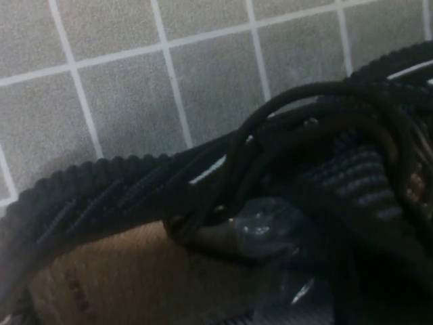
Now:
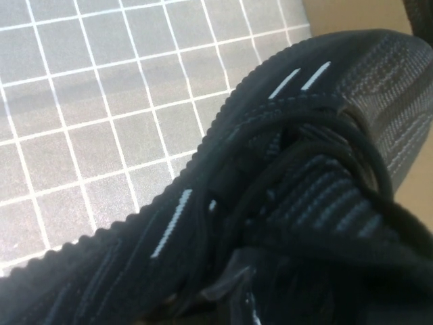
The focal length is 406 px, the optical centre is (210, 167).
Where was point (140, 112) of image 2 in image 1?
[137, 54]
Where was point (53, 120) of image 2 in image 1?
out of view
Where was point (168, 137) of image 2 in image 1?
[196, 109]
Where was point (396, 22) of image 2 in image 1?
out of view
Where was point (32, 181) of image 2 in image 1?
out of view
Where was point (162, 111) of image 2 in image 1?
[185, 51]
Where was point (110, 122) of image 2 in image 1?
[73, 74]
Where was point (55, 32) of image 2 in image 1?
out of view
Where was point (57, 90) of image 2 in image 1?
out of view
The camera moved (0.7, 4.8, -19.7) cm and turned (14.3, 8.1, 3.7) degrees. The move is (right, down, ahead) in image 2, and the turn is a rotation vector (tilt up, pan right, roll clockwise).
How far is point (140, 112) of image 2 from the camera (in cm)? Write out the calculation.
Same point in image 1: (137, 54)
Lens distortion: small
Corrected for the turn = (137, 54) rotated by (-14.3, -8.1, -3.7) degrees = (75, 163)
Shift in x = 75 - 140 = -65 px
Pixels from centre = 75 - 210 = -135 px
Depth = (focal length * move right - pixels from centre * move ahead) / shift = (406 * 0.7 - (-135) * (-19.7)) / (-65) = (284.2 - 2659.5) / (-65) = -2375.3 / (-65) = 36.5 cm
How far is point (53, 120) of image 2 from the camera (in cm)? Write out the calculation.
Same point in image 1: out of view, so can't triangulate
Depth ≈ 34.8 cm
